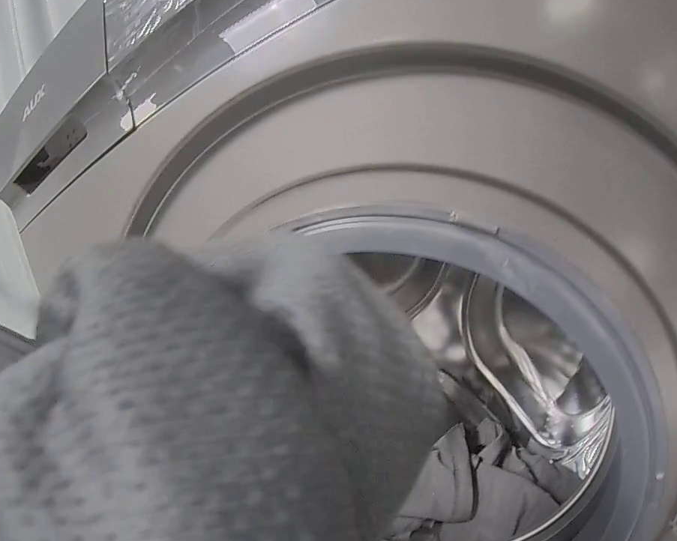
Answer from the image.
The camera is separated from the spot at pixel (x=549, y=421) by 46.1 cm.
From the look of it, the spot at pixel (x=261, y=28) is 17.9 cm from the camera.
From where the picture was taken, the spot at pixel (x=430, y=147) is about 17.9 cm away.
The spot at pixel (x=542, y=257) appears at a camera distance of 16.7 cm.
Measured from the camera, the spot at pixel (x=450, y=1) is 15.0 cm away.
Weighing the spot at pixel (x=223, y=58) against the spot at pixel (x=492, y=37) for camera distance, the nearer is the spot at pixel (x=492, y=37).
From the spot at pixel (x=430, y=147) to the spot at pixel (x=492, y=37) it is 5.5 cm.
